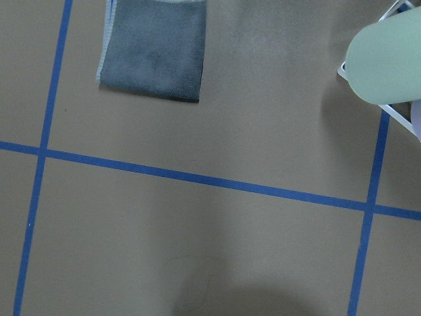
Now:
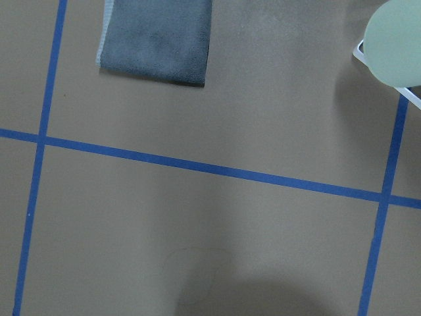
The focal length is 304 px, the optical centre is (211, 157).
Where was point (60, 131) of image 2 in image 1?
[61, 145]
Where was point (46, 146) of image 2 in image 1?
[47, 158]
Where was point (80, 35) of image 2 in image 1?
[81, 54]
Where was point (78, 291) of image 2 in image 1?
[76, 299]
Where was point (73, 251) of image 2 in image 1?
[72, 260]
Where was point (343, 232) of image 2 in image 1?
[331, 239]
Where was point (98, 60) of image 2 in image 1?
[98, 77]
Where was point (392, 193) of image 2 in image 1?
[376, 203]
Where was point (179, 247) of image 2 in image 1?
[174, 256]
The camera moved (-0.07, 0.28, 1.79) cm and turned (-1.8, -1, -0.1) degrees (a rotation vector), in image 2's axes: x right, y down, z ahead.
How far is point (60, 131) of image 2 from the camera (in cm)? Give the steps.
In image 1: (61, 145)
Lens distortion: small
Without the rotation = (61, 145) rotated by (1.8, 1, 0.1) degrees = (67, 135)
Shift in x = 67 - 60 = 7 px, too small to triangulate
Depth by eye ≈ 36.2 cm
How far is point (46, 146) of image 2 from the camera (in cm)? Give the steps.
In image 1: (47, 158)
Lens distortion: small
Without the rotation = (47, 158) rotated by (1.8, 1, 0.1) degrees = (54, 148)
Shift in x = 54 - 46 = 8 px, too small to triangulate
Depth by eye ≈ 36.5 cm
